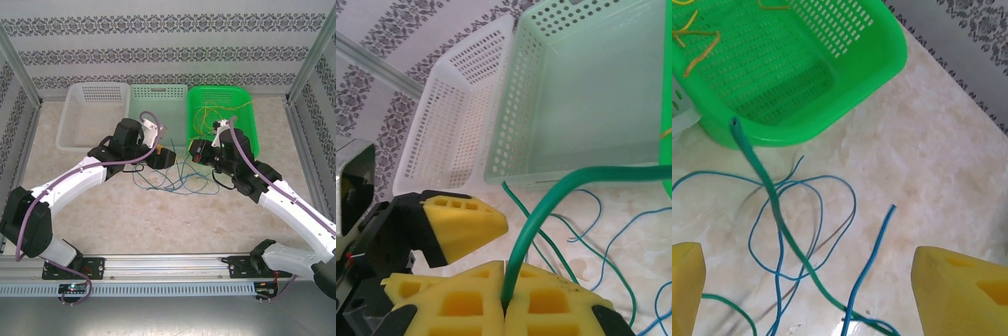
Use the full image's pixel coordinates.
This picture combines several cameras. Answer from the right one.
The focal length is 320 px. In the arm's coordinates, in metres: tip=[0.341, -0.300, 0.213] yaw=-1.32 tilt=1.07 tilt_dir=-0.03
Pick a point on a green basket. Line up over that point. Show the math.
Green basket: at (796, 44)
Where the gripper would land: (694, 306)
Offset right in the picture ≈ 0.070 m
Offset up in the picture ≈ 0.307 m
Picture right, in the arm's axes = (cos(yaw), sin(yaw)) = (cos(-1.32), sin(-1.32)) = (0.248, -0.969)
Picture up, in the arm's axes = (-sin(yaw), cos(yaw)) = (0.969, 0.248)
Move = offset right × picture right + offset up × picture up = 0.070 × (0.248, -0.969) + 0.307 × (0.969, 0.248) = (0.315, 0.008) m
Goal = tip + move = (0.341, -0.300) + (0.315, 0.008) = (0.656, -0.292) m
Distance to move = √(0.315² + 0.008²) = 0.315 m
Already lined up (within 0.02 m)? 0.315 ≥ 0.02, so no
